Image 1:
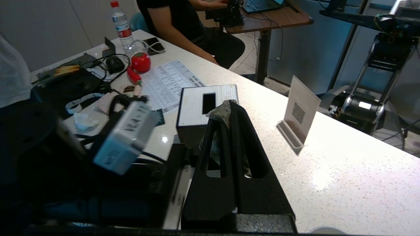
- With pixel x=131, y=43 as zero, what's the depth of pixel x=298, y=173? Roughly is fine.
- About -51 cm.
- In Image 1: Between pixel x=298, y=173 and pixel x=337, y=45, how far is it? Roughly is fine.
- Just about 146 cm.
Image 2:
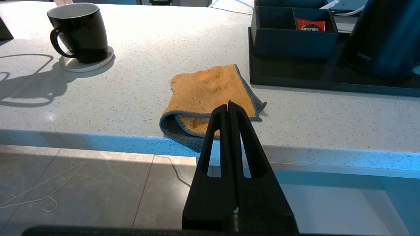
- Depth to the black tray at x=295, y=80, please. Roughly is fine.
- Around 36 cm.
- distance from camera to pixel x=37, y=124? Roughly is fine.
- Estimated at 31 cm.
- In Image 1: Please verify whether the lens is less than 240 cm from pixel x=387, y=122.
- Yes
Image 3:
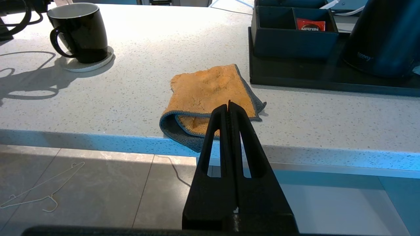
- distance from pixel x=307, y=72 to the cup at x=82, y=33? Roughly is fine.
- About 43 cm, straight-line.
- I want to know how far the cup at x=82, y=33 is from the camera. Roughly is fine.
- The depth is 39 cm.
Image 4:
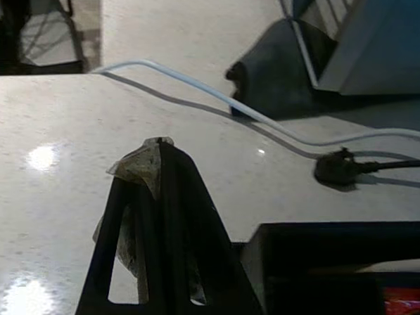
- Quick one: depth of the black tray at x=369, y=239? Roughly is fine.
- Roughly 36 cm.
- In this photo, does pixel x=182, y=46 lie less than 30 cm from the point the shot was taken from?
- No
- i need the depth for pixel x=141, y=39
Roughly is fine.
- Approximately 57 cm.
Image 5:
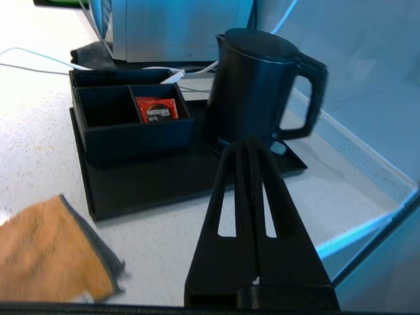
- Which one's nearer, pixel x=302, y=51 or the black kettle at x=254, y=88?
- That would be the black kettle at x=254, y=88.
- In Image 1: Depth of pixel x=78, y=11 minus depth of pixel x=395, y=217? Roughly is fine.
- Something like 133 cm.
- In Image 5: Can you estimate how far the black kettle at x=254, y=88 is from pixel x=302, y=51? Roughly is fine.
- approx 29 cm
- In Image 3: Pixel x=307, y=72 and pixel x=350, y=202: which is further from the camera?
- I think pixel x=350, y=202.
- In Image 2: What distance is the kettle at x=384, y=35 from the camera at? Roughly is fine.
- 37 cm.
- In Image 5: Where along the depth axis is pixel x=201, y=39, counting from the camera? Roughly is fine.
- That's 69 cm.
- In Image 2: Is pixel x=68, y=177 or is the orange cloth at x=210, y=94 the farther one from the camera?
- Probably pixel x=68, y=177.
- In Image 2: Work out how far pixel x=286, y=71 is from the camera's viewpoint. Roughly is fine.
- It's 41 cm away.
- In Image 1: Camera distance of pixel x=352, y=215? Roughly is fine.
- Looks like 43 cm.
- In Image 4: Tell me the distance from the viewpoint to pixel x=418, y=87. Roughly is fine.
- Depth: 52 cm.
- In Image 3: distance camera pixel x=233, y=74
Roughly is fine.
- It's roughly 38 cm from the lens.
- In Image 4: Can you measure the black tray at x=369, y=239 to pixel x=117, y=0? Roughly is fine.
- 43 cm or so.
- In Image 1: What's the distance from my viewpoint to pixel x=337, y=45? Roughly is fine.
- That's 156 cm.
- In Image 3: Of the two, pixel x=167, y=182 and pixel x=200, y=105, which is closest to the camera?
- Closer: pixel x=200, y=105
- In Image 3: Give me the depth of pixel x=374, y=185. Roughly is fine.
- The camera is 118 cm from pixel x=374, y=185.
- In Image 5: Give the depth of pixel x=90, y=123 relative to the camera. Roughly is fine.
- That's 47 cm.
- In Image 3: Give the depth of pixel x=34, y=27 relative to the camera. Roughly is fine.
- The camera is 54 cm from pixel x=34, y=27.
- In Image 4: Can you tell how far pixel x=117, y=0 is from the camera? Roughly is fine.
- The depth is 60 cm.
